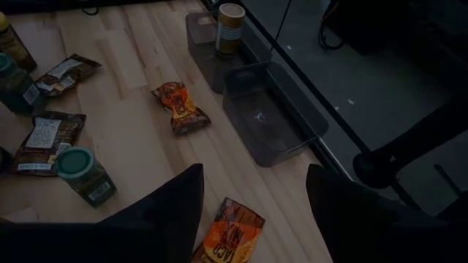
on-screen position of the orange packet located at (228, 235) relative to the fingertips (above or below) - Below
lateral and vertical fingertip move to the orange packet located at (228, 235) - Left: 2.2 cm, down: 21.9 cm
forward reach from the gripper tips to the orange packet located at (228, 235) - 19.1 cm
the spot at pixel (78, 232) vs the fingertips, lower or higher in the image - Lower
